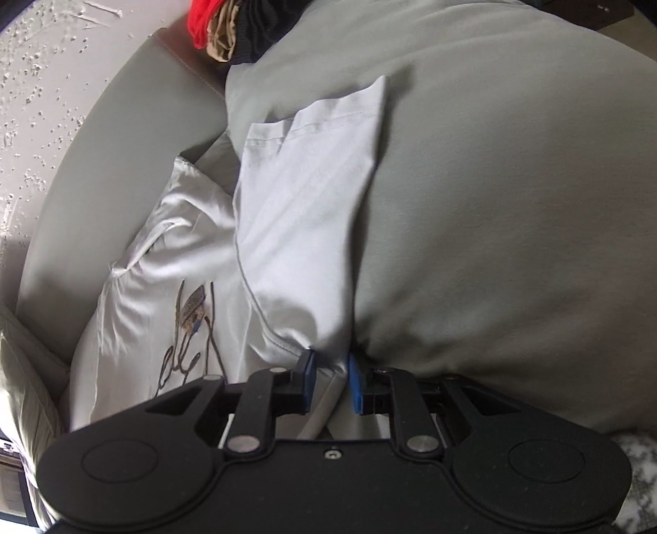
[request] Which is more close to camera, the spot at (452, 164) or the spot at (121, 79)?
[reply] spot at (452, 164)
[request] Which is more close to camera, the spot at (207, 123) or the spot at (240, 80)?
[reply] spot at (240, 80)
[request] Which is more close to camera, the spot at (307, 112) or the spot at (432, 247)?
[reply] spot at (432, 247)
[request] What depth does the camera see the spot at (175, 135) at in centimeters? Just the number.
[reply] 42
